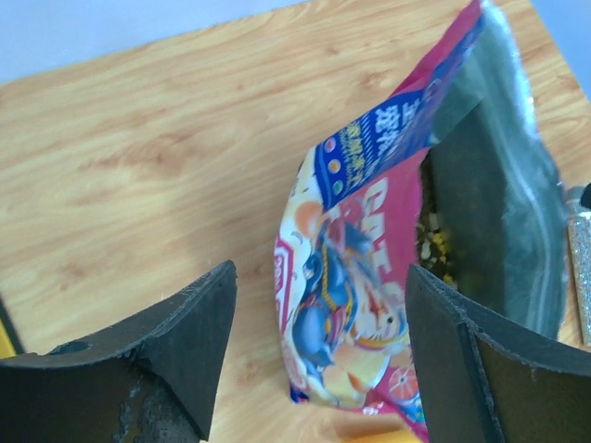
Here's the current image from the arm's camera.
### How far is the spot at pixel (x=559, y=297) from where the picture was taken in centimeters?
23.5 centimetres

### Can you tell how far the spot at pixel (x=97, y=375) is from the camera in centimeters?
6.0 centimetres

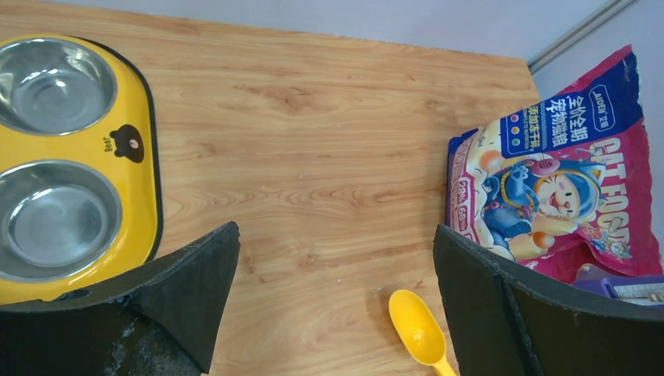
### How far is the spot at pixel (x=131, y=356) from where the picture was taken in centimeters?
7.1 centimetres

### Can you tell how far the spot at pixel (x=358, y=229) is from the camera in centimeters?
56.2 centimetres

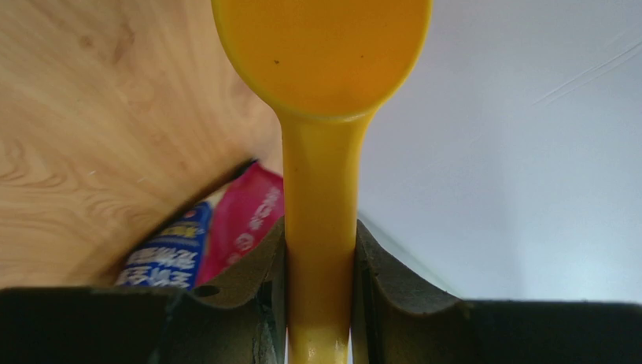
### How far is the spot at pixel (x=532, y=280) from where the picture was taken in centimeters?
62.5 centimetres

### Can you tell how far the spot at pixel (x=249, y=136) is from the camera in centimeters?
46.6 centimetres

